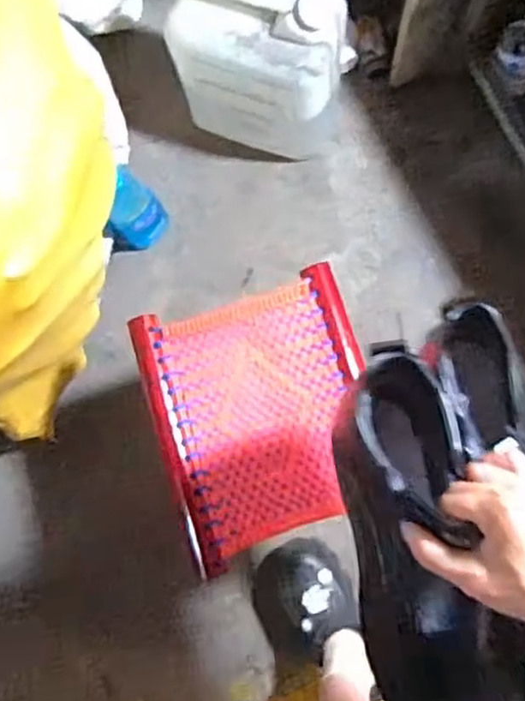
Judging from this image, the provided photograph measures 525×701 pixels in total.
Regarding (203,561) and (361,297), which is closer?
(203,561)

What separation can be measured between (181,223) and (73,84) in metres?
0.402

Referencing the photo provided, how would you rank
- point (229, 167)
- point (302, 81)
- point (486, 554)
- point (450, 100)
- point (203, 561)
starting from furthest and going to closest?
1. point (229, 167)
2. point (450, 100)
3. point (302, 81)
4. point (203, 561)
5. point (486, 554)

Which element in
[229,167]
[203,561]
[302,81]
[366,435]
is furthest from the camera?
[229,167]

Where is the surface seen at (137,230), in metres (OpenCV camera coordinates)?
(-0.194, -0.188, 1.047)

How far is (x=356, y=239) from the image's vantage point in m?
1.131

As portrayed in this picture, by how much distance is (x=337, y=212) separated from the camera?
3.672 feet

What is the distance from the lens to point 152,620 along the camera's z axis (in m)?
1.136

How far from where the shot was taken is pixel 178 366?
0.813 metres

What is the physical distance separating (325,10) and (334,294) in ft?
1.242

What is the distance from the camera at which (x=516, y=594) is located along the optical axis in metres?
0.380

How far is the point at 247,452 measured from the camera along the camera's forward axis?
80.2 centimetres

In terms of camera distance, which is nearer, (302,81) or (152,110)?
(302,81)

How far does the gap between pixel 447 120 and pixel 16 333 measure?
2.519 feet

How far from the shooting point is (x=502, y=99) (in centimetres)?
104.5

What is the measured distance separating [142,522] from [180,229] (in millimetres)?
502

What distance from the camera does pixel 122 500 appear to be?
1.152 metres

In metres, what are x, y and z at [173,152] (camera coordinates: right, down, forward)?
(-0.164, -0.366, 1.232)

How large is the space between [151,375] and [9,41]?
39.9cm

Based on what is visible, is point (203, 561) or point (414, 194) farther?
point (414, 194)

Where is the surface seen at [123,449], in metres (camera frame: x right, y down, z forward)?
(-0.233, 0.166, 1.149)

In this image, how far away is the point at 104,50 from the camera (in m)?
1.170

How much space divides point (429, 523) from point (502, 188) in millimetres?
819
